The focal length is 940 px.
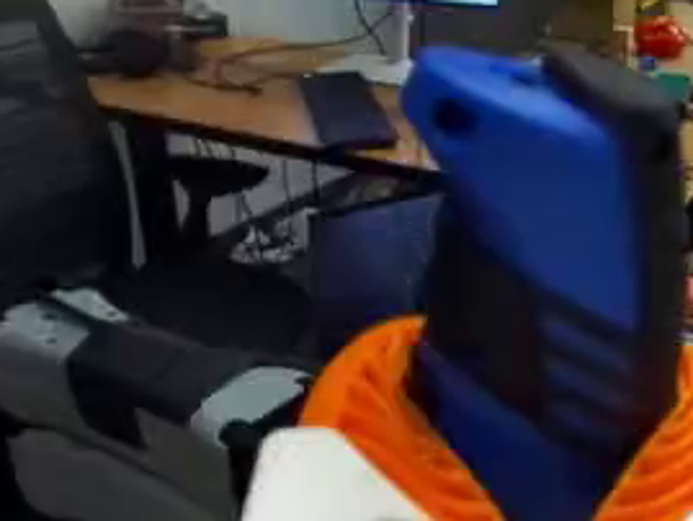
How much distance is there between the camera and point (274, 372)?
0.45m

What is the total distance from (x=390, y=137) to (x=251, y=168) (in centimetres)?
37.7

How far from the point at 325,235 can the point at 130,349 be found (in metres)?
0.70

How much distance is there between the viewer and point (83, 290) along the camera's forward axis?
0.54 m

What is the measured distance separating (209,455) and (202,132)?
1.43 meters

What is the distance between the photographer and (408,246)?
114.2 cm

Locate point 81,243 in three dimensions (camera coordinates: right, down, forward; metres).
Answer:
(-0.500, -0.030, 1.947)

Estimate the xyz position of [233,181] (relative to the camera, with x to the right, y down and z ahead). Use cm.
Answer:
(-21.4, -15.3, 192.9)

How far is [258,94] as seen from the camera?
197.3cm

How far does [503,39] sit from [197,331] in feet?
3.40

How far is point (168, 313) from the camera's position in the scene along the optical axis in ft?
5.93

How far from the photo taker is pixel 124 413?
465 mm

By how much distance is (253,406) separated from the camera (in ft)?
1.40

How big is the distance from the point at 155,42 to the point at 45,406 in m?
1.79

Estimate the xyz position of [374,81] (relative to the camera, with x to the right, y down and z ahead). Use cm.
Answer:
(6.4, -37.6, 202.2)

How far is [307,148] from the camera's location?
1669 mm

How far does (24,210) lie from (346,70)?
0.71 metres

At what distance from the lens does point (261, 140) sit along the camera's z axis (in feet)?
5.69

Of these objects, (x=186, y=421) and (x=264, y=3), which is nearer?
(x=186, y=421)
